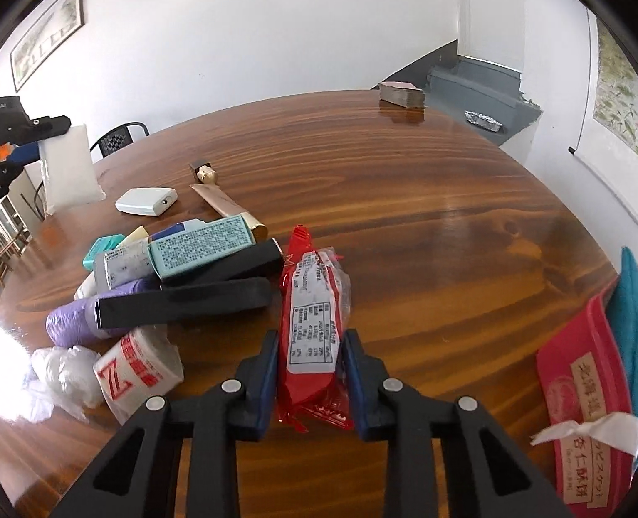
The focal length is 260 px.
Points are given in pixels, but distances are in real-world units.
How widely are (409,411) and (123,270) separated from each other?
188 mm

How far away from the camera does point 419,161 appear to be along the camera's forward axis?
0.269 metres

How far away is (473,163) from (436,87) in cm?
167.7

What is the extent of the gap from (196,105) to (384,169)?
177.9 centimetres

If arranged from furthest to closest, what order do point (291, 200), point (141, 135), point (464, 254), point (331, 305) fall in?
1. point (141, 135)
2. point (291, 200)
3. point (464, 254)
4. point (331, 305)

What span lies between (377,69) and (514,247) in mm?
1824

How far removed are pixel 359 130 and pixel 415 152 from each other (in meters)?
0.103

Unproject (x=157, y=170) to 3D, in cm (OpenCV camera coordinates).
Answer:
(-25.7, -14.6, 33.6)

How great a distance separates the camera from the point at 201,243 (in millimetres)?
146

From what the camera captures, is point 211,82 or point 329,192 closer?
point 329,192

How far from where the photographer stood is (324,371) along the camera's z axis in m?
0.095

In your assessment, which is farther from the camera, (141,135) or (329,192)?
(141,135)

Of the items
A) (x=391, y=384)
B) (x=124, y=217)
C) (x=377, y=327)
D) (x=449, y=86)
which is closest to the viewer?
(x=391, y=384)

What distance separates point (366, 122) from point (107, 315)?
1.379 ft

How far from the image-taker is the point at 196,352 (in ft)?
0.430

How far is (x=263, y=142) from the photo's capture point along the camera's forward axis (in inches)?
13.41

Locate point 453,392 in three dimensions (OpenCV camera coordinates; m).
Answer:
(0.070, 0.067, 0.106)

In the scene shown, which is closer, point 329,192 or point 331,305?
point 331,305

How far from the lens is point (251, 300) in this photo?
0.129m

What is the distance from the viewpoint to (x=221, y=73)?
1288 millimetres

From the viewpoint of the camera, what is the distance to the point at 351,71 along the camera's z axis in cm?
140.7

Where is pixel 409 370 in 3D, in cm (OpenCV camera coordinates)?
(4.7, 5.7, 11.8)

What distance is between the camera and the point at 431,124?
37.4 cm
